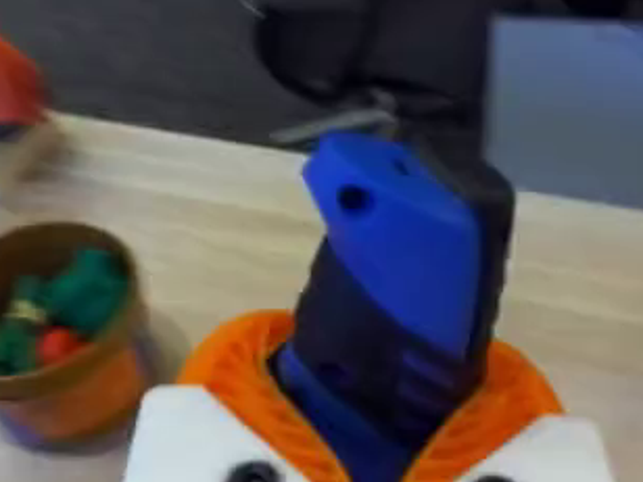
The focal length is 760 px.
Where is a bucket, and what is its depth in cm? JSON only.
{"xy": [63, 405], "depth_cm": 47.0}
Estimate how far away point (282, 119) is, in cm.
217.9
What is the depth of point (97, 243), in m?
0.54
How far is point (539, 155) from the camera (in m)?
1.67
